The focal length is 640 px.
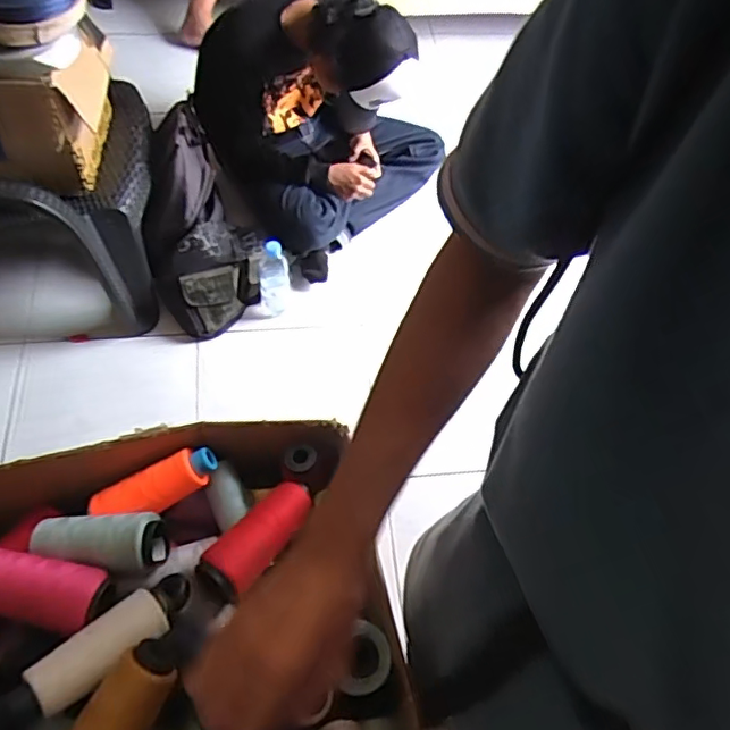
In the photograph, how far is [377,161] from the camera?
165.9cm

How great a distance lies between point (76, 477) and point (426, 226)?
4.568 ft

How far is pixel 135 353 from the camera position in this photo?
144.1 centimetres

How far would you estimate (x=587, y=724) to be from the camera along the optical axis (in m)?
0.320

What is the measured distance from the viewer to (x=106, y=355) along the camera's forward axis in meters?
1.422

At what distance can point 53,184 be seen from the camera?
1224 mm

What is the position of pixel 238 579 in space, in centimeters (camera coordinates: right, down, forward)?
(-10.0, 17.0, 51.3)

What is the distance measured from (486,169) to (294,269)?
1.302 meters

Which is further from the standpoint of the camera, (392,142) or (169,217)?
(392,142)

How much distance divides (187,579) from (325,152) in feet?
4.475

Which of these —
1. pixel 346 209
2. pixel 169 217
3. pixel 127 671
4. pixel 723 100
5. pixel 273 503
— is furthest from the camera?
pixel 346 209

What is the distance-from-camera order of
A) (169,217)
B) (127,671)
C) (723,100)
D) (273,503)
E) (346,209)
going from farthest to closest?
(346,209) > (169,217) > (273,503) > (127,671) > (723,100)

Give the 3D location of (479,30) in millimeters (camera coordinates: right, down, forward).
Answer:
(381, -1116, 2100)

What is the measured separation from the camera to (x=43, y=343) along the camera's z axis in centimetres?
142.3

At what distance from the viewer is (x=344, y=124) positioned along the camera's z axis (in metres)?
1.630

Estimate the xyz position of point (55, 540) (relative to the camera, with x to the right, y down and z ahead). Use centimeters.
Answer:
(-25.8, 14.6, 53.3)

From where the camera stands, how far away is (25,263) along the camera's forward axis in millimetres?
1388

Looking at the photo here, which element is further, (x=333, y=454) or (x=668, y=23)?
(x=333, y=454)

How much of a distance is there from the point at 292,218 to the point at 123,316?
1.495 feet

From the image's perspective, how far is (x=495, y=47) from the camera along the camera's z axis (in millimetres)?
2124

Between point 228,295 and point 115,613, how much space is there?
103.5cm

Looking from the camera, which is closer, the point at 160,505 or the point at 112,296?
the point at 160,505

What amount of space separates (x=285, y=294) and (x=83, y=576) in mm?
1063
